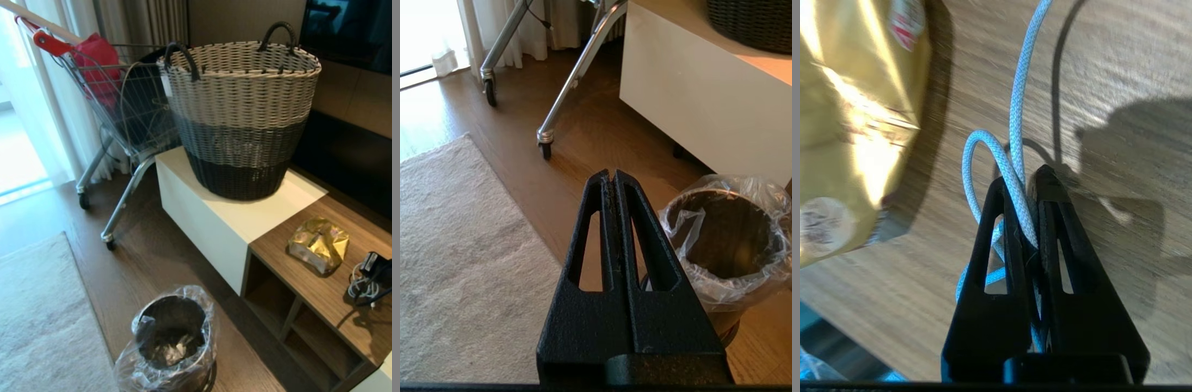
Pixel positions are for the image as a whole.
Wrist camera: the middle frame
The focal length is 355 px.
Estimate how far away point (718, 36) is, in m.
0.79
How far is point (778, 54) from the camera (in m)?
0.74
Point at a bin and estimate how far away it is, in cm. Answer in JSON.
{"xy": [731, 239], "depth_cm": 69.1}
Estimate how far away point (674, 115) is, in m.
0.99
